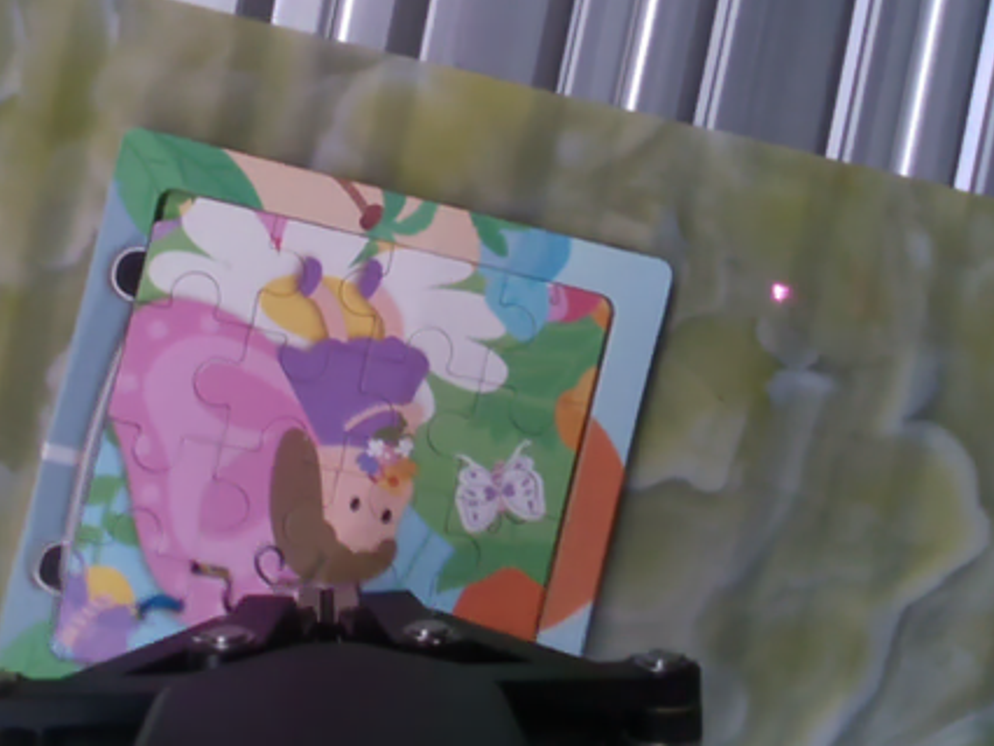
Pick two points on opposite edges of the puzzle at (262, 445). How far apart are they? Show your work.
Physical size ~ 14.9 cm
Opposite edges: (62, 396), (608, 532)
Size in the image = sqrt((608 - 62)**2 + (532 - 396)**2) = 563 px
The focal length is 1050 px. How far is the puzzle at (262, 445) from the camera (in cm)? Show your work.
Distance from the camera = focal length * physical size / size in the image = 1050 * 14.9 / 563 = 27.8 cm
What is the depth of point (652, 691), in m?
0.12
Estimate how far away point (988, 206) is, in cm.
29.8
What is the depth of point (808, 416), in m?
0.29
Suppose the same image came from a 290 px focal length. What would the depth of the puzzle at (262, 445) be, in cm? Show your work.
Distance from the camera = focal length * physical size / size in the image = 290 * 14.9 / 563 = 7.7 cm
